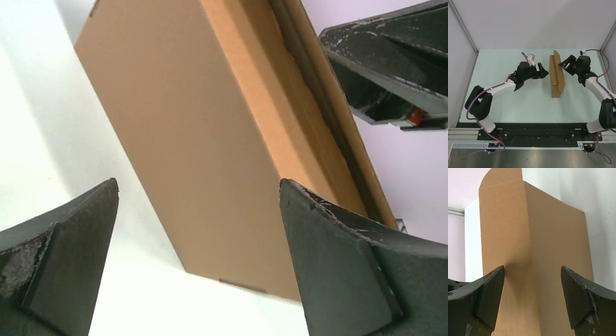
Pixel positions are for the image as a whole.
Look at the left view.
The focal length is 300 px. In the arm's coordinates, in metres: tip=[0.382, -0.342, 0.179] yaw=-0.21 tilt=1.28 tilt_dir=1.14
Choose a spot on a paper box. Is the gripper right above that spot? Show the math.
Paper box: at (181, 131)
Going straight down, the gripper lands at: (88, 214)
Gap right in the picture ≈ 0.032 m
Gap up in the picture ≈ 0.056 m
Picture right, in the arm's axes = (cos(yaw), sin(yaw)) = (cos(-0.21), sin(-0.21)) = (0.978, -0.208)
Picture up, in the arm's axes = (-sin(yaw), cos(yaw)) = (0.208, 0.978)
Move = gap right × picture right + gap up × picture up = 0.032 × (0.978, -0.208) + 0.056 × (0.208, 0.978) = (0.043, 0.048) m
Target = tip + move = (0.382, -0.342) + (0.043, 0.048) = (0.425, -0.294) m
Distance to move = √(0.043² + 0.048²) = 0.064 m
Lined up (within 0.02 m)? 0.064 ≥ 0.02, so no
